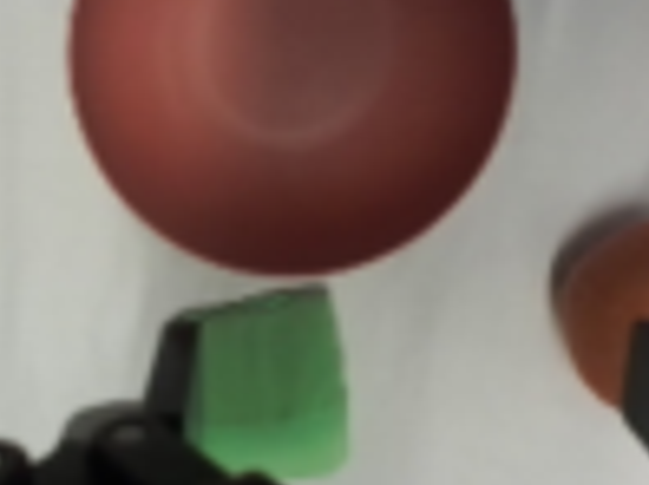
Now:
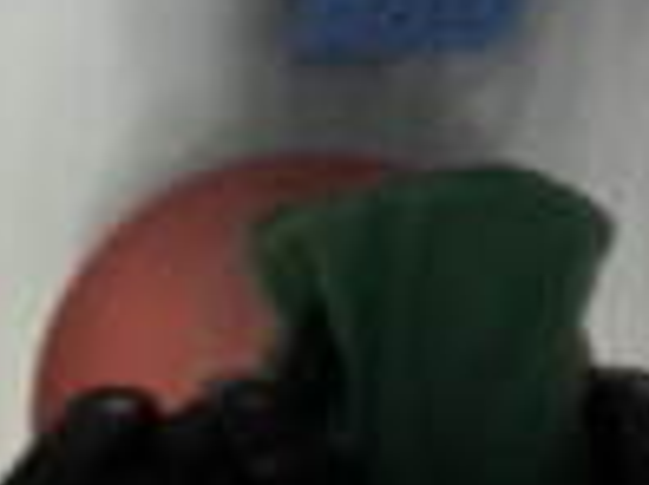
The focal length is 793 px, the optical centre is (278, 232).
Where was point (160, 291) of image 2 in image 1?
out of view
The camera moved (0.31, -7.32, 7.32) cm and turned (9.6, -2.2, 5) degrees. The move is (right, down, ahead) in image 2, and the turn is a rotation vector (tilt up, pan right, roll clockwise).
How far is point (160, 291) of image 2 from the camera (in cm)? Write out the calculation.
Same point in image 1: out of view, so can't triangulate
Estimated depth: about 27.9 cm
